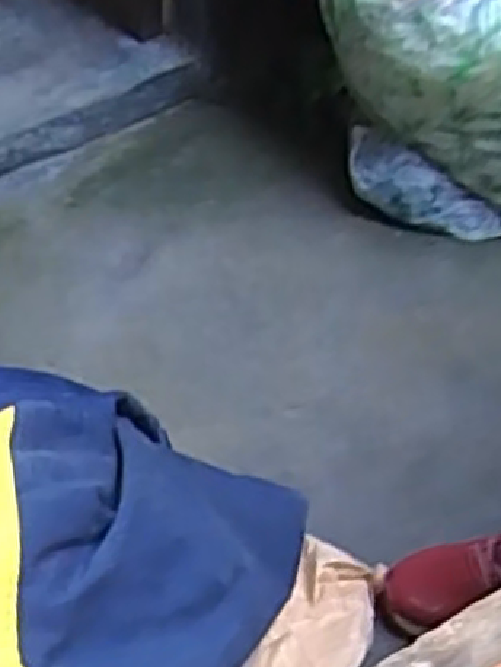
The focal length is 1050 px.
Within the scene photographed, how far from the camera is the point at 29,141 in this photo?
1.405 metres

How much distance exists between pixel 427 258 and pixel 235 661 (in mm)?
832

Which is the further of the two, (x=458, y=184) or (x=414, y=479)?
(x=458, y=184)

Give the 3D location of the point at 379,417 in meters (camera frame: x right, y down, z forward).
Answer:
(0.136, 0.091, 1.115)

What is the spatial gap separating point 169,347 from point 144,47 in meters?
0.541

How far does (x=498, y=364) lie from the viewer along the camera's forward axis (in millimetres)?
1190

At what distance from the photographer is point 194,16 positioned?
4.992 ft

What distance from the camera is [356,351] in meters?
1.187

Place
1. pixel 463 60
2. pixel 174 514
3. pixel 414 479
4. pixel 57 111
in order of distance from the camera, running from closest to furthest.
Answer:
pixel 174 514 → pixel 414 479 → pixel 463 60 → pixel 57 111

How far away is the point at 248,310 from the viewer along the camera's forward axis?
123.9 centimetres

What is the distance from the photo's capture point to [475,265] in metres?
1.334

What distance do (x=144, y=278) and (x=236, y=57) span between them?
406mm

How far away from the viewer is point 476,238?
1362 mm

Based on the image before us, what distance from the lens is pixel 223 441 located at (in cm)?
108.8

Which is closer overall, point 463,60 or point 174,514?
point 174,514

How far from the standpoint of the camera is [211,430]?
43.17 inches

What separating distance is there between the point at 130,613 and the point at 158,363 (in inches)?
25.59

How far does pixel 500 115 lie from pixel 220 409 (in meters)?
0.484

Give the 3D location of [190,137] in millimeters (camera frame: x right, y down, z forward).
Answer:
(-84, -263, 1490)

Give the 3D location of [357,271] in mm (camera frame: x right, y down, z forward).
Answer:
(130, -72, 1306)

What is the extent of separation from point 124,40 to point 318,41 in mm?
279

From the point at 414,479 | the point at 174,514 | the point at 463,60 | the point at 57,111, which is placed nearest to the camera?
the point at 174,514
